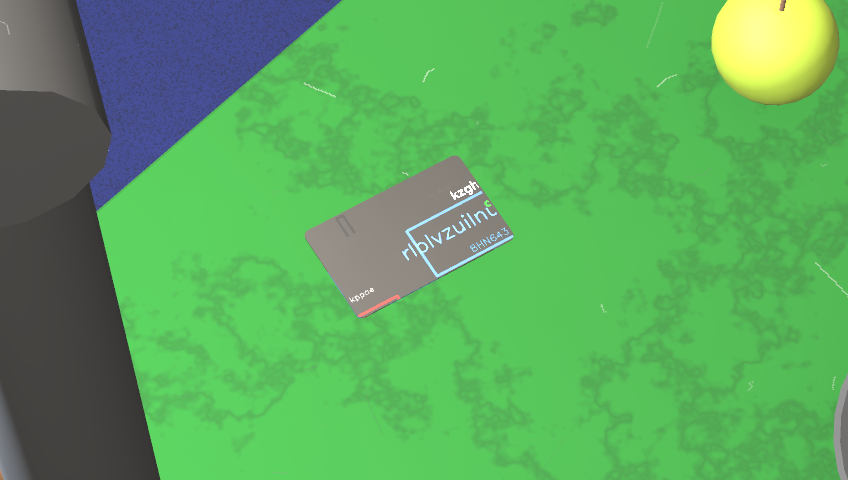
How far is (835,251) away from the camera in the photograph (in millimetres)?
1341

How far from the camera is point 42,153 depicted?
699 mm

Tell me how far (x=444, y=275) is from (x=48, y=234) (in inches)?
23.07

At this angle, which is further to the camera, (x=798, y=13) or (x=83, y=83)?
(x=798, y=13)

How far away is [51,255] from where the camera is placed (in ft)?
2.52

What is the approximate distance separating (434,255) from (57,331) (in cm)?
54.8

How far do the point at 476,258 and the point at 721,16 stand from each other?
166 mm

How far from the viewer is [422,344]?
1316 mm

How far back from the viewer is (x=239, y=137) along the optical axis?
1371 mm

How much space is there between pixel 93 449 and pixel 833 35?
58.5 centimetres

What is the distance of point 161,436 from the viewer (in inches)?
50.92

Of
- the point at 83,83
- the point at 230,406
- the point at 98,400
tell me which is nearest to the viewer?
the point at 83,83

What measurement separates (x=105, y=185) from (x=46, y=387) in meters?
1.34

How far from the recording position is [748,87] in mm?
1350

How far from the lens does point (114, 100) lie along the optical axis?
2.19 meters

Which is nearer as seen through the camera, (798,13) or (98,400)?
(98,400)

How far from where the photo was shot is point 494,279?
133.3 centimetres

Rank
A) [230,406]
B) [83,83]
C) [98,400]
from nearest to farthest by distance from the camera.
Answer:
[83,83], [98,400], [230,406]

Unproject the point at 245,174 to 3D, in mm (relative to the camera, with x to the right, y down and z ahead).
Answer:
(-86, -31, 1361)

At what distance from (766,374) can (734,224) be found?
0.08 m

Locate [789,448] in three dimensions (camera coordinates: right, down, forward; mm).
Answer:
(166, 95, 1291)

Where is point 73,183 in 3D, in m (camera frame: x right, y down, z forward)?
(-0.088, -0.014, 0.715)

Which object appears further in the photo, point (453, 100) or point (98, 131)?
point (453, 100)
